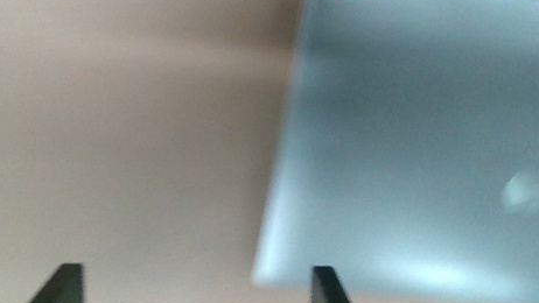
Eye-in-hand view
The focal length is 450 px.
Relative to the gripper, how far over to the left or right is the laptop @ (434, 176)? Reply in plain English.
Roughly 13.8 cm to the right for the laptop @ (434, 176).

in my own camera frame should I move up or down so I'm pointing straight at the laptop @ (434, 176)
Reply in plain English.
That's a move up.

What forward advance puts the fingertips level with the laptop @ (434, 176)? Reply in plain English.
Looks like 11.3 cm.

